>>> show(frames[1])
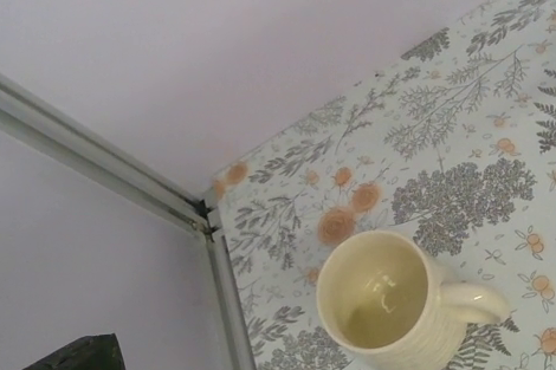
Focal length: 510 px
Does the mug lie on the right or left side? right
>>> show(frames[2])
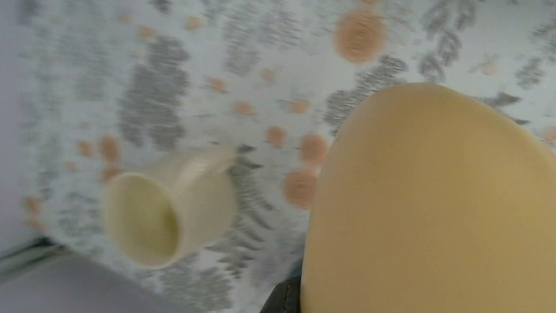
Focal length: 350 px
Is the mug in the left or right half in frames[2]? left
